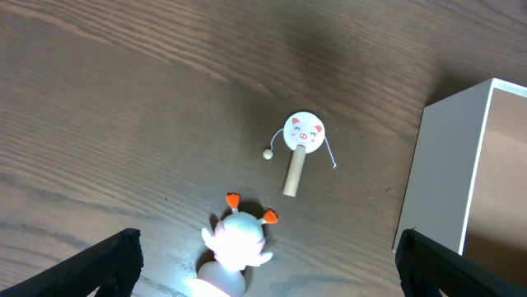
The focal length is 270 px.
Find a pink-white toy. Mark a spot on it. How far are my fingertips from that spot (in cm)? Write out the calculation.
Where the fingertips would meet: pixel (263, 243), depth ~ 9.5 cm
Pink-white toy: pixel (236, 239), depth ~ 26.8 cm
Forward = object depth - fingertip depth = 26.8 - 9.5 = 17.3 cm
Right of the fingertips ~ -2.8 cm
Down from the fingertips ~ 5.7 cm
Distance = sqrt(forward**2 + right**2 + down**2) = sqrt(17.3**2 + (-2.8)**2 + 5.7**2) = 18.4 cm
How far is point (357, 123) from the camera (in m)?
0.338
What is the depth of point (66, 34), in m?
0.331
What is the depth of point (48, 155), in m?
0.311
